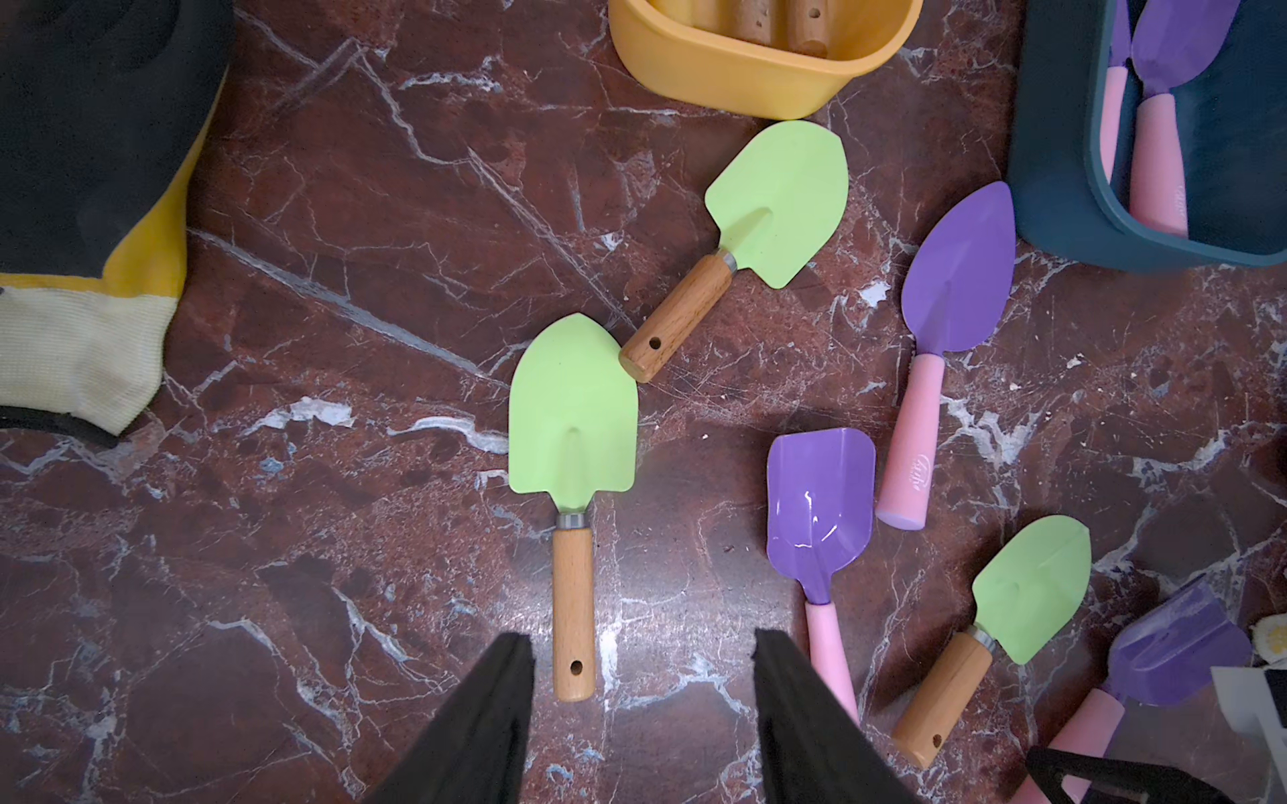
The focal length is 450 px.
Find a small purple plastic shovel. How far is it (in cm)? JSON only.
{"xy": [962, 266], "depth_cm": 29.2}
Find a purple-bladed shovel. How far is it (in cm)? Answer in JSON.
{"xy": [1168, 29], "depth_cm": 30.1}
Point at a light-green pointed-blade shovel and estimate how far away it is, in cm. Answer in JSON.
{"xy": [574, 397], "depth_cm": 26.1}
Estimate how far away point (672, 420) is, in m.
0.275
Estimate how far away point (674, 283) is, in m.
0.274
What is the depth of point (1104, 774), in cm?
25.5
